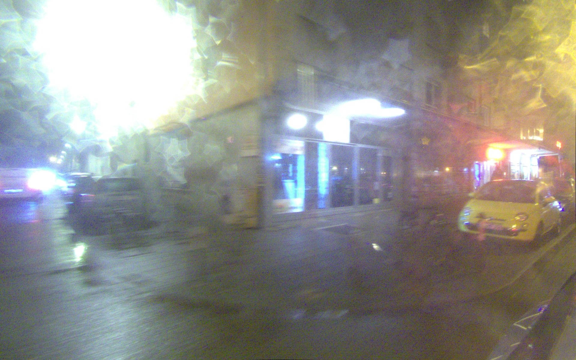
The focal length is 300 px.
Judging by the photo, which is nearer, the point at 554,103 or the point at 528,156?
the point at 528,156

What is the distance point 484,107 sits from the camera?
18.6 m

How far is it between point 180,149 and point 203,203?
2948 mm

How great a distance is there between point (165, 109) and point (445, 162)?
15036 mm

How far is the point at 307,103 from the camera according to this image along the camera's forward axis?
3.98 m

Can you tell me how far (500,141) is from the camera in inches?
758

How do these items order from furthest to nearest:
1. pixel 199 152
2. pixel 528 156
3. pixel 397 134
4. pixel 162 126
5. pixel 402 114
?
pixel 528 156 > pixel 162 126 > pixel 397 134 > pixel 199 152 > pixel 402 114

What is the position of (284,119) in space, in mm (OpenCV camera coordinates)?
(6, -1603, 8659)

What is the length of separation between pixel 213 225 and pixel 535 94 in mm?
33031

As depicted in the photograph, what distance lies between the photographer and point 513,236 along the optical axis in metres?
6.64

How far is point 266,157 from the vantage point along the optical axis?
27.0 ft

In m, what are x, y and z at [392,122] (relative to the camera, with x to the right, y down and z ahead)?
(4.39, -2.11, 12.09)

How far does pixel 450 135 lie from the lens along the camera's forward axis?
16.0 metres

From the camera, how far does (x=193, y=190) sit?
11.8 metres

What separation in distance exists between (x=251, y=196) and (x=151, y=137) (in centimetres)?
1018

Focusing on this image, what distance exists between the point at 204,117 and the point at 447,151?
12854 millimetres

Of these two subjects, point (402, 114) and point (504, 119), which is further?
point (504, 119)

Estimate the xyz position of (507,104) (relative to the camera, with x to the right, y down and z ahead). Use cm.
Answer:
(1627, -502, 2169)

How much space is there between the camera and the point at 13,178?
14.3 m

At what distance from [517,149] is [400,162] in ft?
62.4

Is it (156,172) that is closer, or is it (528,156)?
(156,172)

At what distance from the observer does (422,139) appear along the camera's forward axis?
14.2 metres

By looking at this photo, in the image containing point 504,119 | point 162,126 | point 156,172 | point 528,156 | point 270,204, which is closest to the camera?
point 270,204
